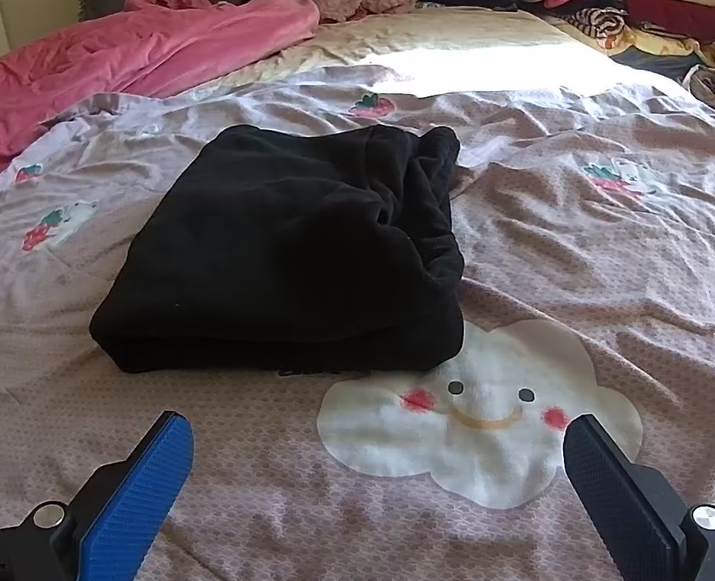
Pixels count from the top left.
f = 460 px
**Question:** farther from camera: the surface at 674,164 or the surface at 343,198?
**Answer:** The surface at 674,164, it's more distant.

**Question:** Depth of the bed located at 645,264 from the viewer?
**Answer:** The bed located at 645,264 sits about 25 cm away.

**Question:** If I'm looking through this camera, how far away is the folded black garment located at 292,249?
**Answer:** 23 cm.

**Question:** Tell me if the surface at 116,477 is farther away than the surface at 376,89. Yes or no?
**Answer:** no

**Question:** What distance separates the surface at 376,89 from the bed located at 645,264?
**Answer:** Just about 45 cm.

**Question:** Can you measure the folded black garment located at 292,249 to the surface at 674,164?
**Answer:** It comes to 40 cm.

